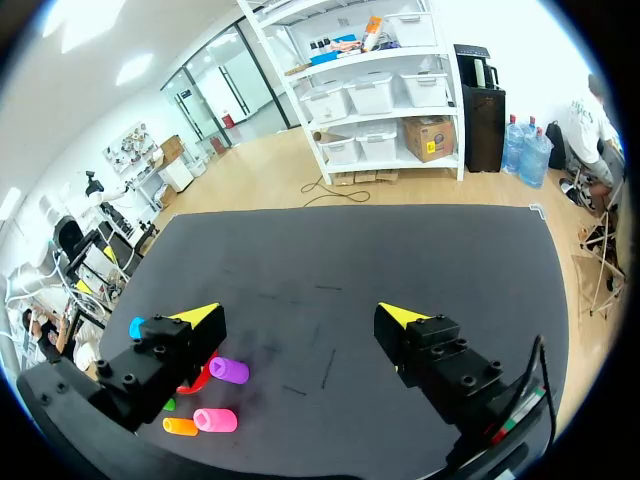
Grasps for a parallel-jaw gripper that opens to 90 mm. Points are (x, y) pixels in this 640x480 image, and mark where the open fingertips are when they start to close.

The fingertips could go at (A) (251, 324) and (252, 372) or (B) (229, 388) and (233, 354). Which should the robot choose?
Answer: B

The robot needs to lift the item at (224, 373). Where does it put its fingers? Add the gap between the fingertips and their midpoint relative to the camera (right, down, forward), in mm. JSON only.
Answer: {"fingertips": [[228, 387], [235, 354]], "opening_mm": 54, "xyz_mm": [-108, 197, 242]}

